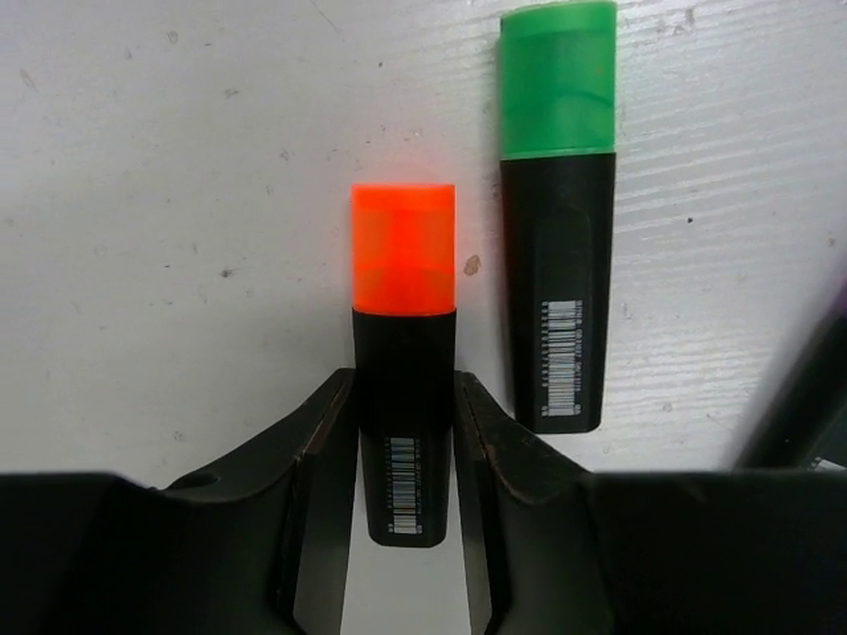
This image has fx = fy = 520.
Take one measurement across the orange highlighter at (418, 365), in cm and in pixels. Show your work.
Physical size ≈ 2.6 cm
Endpoints: (356, 366), (453, 365)
Apparent size = √((453 - 356)² + (366 - 365)²) = 97 px
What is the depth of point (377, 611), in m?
0.18
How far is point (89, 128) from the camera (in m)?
0.14
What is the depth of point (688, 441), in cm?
15.1
